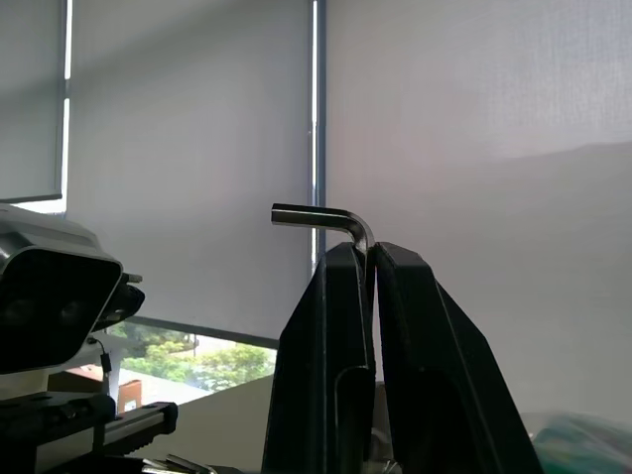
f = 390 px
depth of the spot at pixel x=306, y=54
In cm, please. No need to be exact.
77 centimeters
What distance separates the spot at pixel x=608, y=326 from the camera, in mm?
499 millimeters
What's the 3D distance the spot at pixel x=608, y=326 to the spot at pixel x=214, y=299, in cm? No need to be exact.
73 centimeters
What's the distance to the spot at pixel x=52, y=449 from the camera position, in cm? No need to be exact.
12 centimeters
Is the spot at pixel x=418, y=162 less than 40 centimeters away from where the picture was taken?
no
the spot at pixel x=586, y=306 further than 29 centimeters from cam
yes
